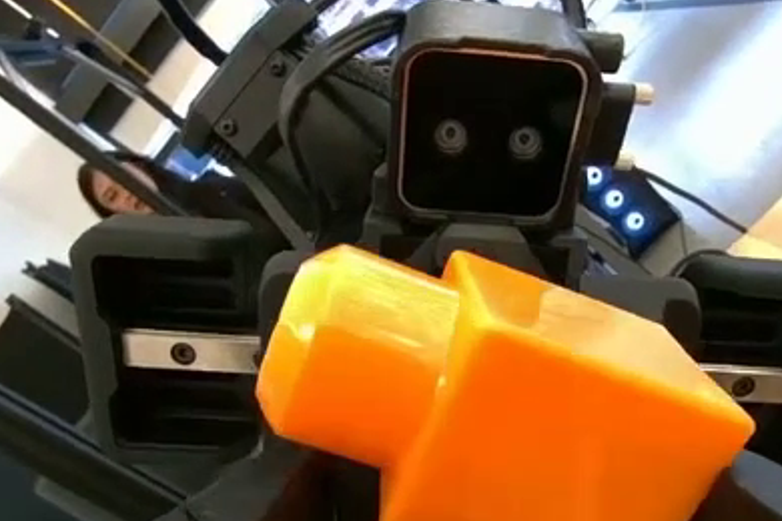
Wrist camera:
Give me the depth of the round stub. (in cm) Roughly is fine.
roughly 8 cm

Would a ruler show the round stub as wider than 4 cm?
no

